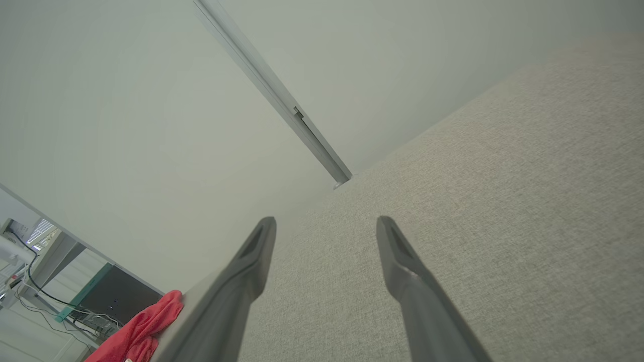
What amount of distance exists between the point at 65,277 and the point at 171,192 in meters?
2.629

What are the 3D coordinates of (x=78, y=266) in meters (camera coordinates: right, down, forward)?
(-2.422, 0.649, 2.389)

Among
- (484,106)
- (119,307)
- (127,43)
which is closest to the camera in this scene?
(484,106)

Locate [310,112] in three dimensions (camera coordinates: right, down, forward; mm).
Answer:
(-30, -239, 669)

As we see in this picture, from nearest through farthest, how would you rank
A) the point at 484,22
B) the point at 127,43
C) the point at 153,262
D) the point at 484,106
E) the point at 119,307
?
1. the point at 484,106
2. the point at 484,22
3. the point at 127,43
4. the point at 153,262
5. the point at 119,307

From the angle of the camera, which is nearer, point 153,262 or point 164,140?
point 164,140

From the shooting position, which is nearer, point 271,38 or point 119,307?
point 271,38

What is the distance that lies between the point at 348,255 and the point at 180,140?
26.82 inches

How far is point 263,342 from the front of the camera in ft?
0.884

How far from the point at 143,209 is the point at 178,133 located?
34.6cm

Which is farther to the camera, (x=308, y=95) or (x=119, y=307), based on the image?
(x=119, y=307)

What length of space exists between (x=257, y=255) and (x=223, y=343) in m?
0.028

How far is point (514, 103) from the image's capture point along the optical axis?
29.8 centimetres

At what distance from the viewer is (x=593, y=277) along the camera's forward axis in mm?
135

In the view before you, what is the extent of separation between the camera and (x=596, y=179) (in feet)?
0.557

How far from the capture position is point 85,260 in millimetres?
2420

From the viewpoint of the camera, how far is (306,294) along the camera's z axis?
280mm

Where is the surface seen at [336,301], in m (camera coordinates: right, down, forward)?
(0.015, 0.098, 0.243)

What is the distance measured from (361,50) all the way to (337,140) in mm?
228

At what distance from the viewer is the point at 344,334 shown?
8.35 inches

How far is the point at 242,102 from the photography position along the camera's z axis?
673mm

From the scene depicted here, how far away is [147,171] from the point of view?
790 mm

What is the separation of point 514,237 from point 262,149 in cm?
67.1
